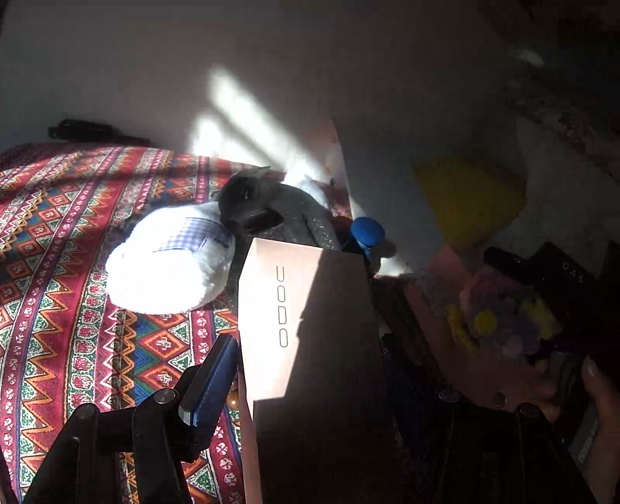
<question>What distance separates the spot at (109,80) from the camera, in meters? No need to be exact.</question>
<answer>Maybe 0.48 m.</answer>
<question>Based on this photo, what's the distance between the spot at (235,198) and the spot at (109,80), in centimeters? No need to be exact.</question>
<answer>58 cm</answer>
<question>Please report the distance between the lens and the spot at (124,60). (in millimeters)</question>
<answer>459 mm, roughly.</answer>
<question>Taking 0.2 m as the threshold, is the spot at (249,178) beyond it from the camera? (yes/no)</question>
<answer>Yes</answer>
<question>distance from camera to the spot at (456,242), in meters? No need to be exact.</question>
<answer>Looks like 0.74 m.</answer>
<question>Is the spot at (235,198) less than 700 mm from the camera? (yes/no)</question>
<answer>Yes</answer>
